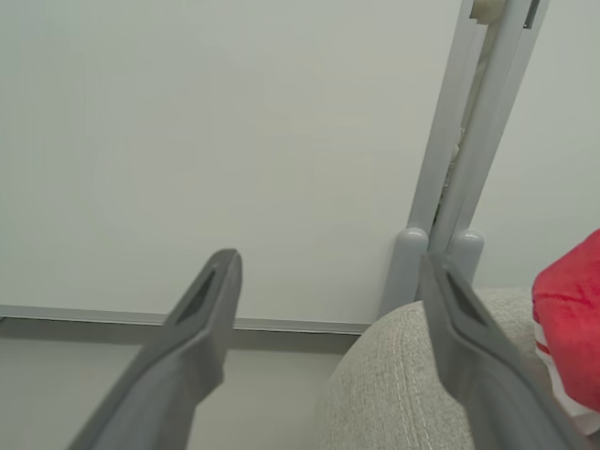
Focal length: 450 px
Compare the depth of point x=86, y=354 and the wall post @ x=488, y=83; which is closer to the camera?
The wall post @ x=488, y=83 is in front.

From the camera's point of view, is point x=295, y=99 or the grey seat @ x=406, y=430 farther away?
I think point x=295, y=99.

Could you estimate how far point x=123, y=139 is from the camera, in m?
Around 0.425 m.

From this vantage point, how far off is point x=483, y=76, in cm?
It's roughly 38.0 cm from the lens.

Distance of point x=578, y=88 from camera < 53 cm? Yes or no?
Yes

